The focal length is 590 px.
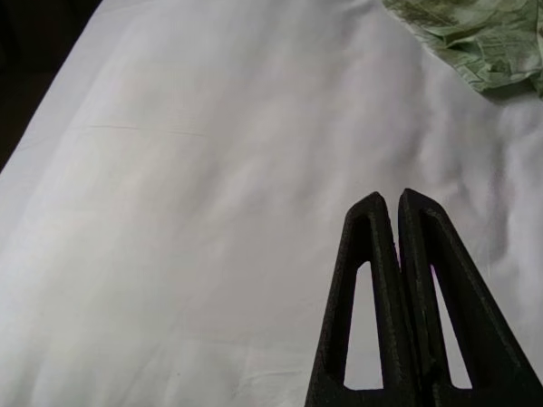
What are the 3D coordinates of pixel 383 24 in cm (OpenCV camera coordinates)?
(9.6, -15.3, 50.0)

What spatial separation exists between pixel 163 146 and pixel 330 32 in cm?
18.8

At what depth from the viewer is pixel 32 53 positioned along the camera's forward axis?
1390 mm

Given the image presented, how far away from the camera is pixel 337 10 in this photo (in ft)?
1.67

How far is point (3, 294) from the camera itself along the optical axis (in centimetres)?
30.9

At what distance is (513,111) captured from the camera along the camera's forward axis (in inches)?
17.03

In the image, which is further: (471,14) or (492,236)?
(471,14)

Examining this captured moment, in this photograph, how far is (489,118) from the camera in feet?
1.39

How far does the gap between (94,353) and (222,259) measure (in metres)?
0.08

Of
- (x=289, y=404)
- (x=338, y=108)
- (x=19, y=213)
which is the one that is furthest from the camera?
(x=338, y=108)

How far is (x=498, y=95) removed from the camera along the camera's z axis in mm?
442

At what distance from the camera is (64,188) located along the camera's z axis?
35.3 cm

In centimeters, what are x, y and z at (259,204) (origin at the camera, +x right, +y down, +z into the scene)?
(-0.6, 0.1, 35.2)

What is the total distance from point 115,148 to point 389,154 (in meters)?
0.17

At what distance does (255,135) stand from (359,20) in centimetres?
17.8

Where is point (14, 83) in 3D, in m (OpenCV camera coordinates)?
(-0.536, -0.250, 1.316)

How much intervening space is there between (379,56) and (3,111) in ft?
3.31

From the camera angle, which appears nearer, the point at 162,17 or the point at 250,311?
the point at 250,311

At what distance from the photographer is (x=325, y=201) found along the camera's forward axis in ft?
1.17

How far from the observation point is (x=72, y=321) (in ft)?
0.98

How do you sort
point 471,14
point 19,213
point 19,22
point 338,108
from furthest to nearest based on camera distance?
1. point 19,22
2. point 471,14
3. point 338,108
4. point 19,213

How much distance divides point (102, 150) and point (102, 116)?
0.03m

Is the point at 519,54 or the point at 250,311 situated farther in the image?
the point at 519,54
